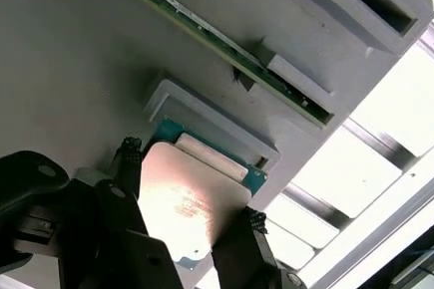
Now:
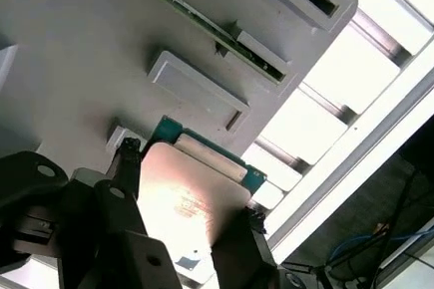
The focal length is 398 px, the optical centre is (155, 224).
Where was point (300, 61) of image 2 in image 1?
[346, 91]
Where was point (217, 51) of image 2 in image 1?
[237, 79]
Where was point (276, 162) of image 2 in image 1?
[306, 214]
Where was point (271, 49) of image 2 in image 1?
[312, 77]
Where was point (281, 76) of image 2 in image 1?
[325, 115]
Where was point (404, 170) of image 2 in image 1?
hidden
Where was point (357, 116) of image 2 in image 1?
[416, 159]
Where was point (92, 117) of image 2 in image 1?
[70, 161]
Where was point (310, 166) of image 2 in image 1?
[350, 219]
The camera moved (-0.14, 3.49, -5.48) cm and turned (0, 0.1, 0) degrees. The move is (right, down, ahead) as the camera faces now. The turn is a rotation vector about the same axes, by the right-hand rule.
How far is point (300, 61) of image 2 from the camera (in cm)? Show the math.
Match in image 1: (346, 91)
Lens distortion: small
Corrected for the turn = (346, 91) rotated by (0, -0.1, 0) degrees = (345, 91)
Shift in x = 345 - 300 = 45 px
Pixels from centre = 345 - 155 = 190 px
Depth = (focal length * move right - pixels from centre * move ahead) / shift = (398 * (-0.14) - 190 * (-5.48)) / 45 = (-55.72 - (-1041.2)) / 45 = 985.48 / 45 = 21.9 cm
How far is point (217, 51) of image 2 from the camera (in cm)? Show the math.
Match in image 1: (237, 79)
Lens distortion: small
Corrected for the turn = (237, 79) rotated by (0, -0.1, 0) degrees = (236, 79)
Shift in y = 79 - 51 = 28 px
Pixels from centre = 79 - 224 = -145 px
Depth = (focal length * move down - pixels from centre * move ahead) / shift = (398 * 3.49 - (-145) * (-5.48)) / 28 = (1389.02 - 794.6) / 28 = 594.42 / 28 = 21.2 cm
